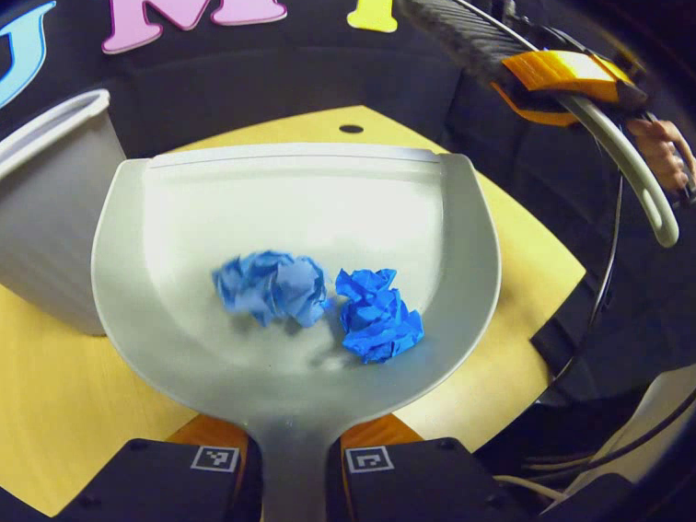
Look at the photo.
Query: How far from the point at column 179, row 467 is the point at column 425, row 455 (metres)?
Result: 0.073
Query: What's the camera's distance to the point at column 179, row 467 (metres)?
Result: 0.052
Query: depth of the point at column 191, row 210
I need it in metres.
Result: 0.152
